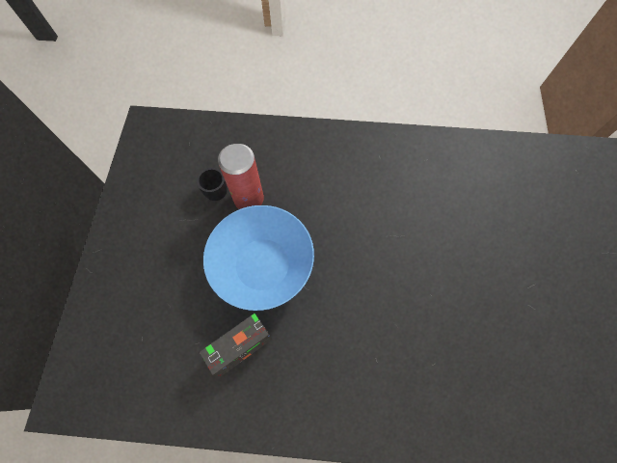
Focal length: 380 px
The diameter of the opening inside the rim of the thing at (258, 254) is 165 mm.
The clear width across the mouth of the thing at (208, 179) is 40 mm.
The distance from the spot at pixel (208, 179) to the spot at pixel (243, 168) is 156 mm.
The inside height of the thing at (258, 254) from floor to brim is 47 mm.
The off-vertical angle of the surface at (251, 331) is 90°.
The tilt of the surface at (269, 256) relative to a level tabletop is 0°.
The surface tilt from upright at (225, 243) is 42°.
